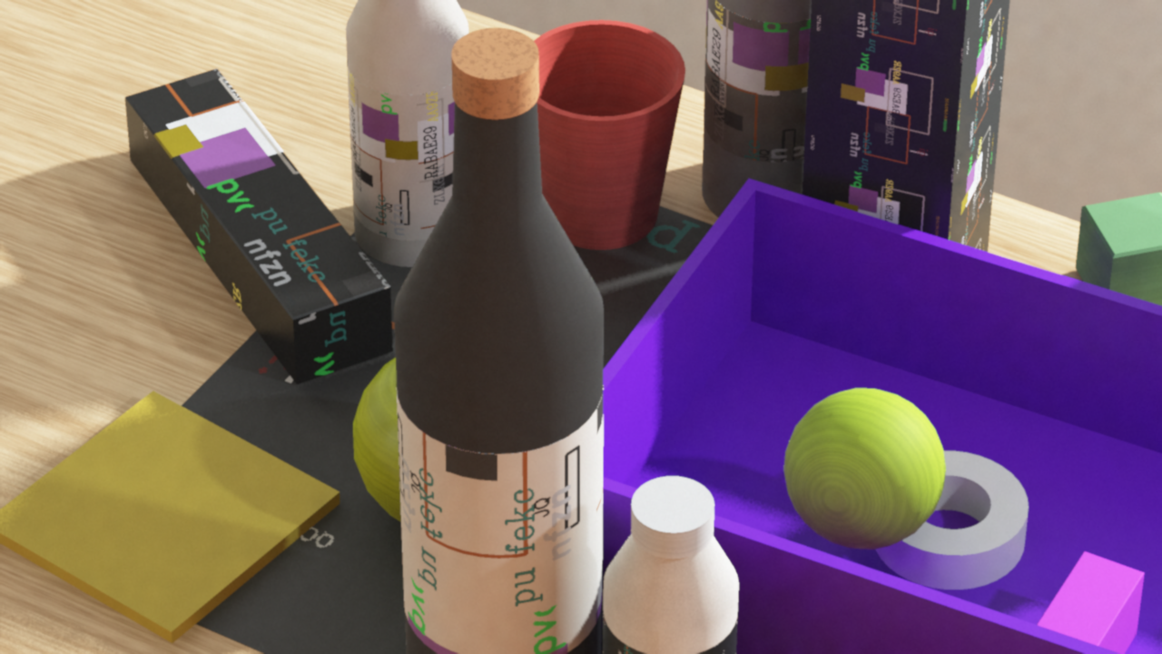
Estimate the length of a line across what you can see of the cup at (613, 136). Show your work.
Real size ~ 9.9 cm
Opposite edges: (608, 21), (618, 247)
Size in the image = sqrt((618 - 608)**2 + (247 - 21)**2) = 226 px
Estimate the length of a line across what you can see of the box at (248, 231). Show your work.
Real size ~ 5.7 cm
Opposite edges: (206, 263), (309, 186)
Size in the image = sqrt((309 - 206)**2 + (263 - 186)**2) = 129 px
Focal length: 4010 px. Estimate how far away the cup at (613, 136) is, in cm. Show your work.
Distance from the camera = focal length * real size / size in the image = 4010 * 9.9 / 226 = 175.7 cm
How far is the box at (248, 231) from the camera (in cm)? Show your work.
Distance from the camera = focal length * real size / size in the image = 4010 * 5.7 / 129 = 177.2 cm
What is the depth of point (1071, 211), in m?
2.233
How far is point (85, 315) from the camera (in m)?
1.737
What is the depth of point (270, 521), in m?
1.629
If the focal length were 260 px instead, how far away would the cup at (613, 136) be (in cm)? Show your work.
Distance from the camera = focal length * real size / size in the image = 260 * 9.9 / 226 = 11.4 cm
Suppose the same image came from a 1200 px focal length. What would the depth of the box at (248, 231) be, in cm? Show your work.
Distance from the camera = focal length * real size / size in the image = 1200 * 5.7 / 129 = 53.0 cm
